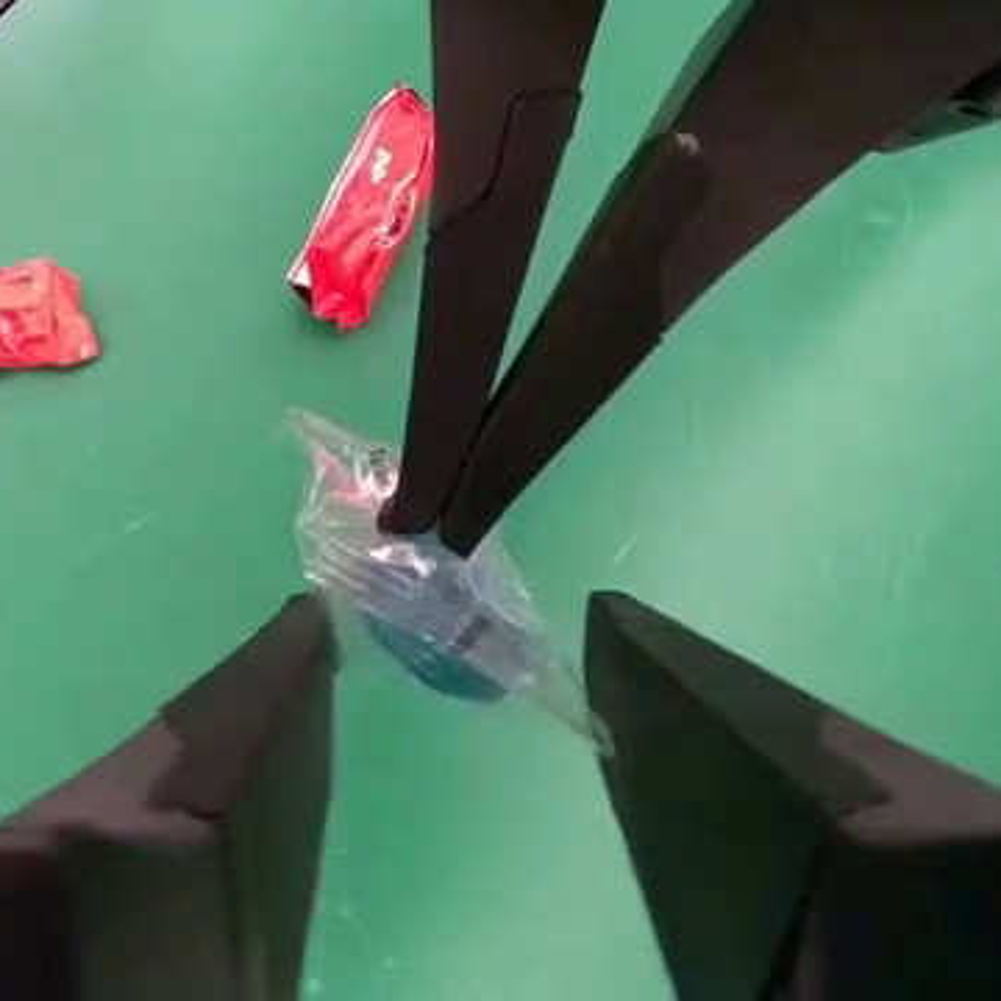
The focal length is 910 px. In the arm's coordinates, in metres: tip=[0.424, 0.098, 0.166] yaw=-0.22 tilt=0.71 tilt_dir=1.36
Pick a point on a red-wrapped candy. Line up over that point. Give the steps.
Red-wrapped candy: pixel (1, 321)
Where the gripper would land: (453, 653)
Offset right in the image ~ -0.127 m
Offset up in the image ~ 0.131 m
Image right, in the arm's axes = (cos(yaw), sin(yaw)) = (cos(-0.22), sin(-0.22)) = (0.976, -0.218)
Image up, in the arm's axes = (-sin(yaw), cos(yaw)) = (0.218, 0.976)
Move = offset right * image right + offset up * image up = -0.127 * (0.976, -0.218) + 0.131 * (0.218, 0.976) = (-0.095, 0.156) m
New position = tip + move = (0.424, 0.098) + (-0.095, 0.156) = (0.329, 0.254) m
Length of the move = sqrt((-0.095)**2 + 0.156**2) = 0.183 m
Lined up to begin with (within 0.02 m)? 0.183 >= 0.02, so no
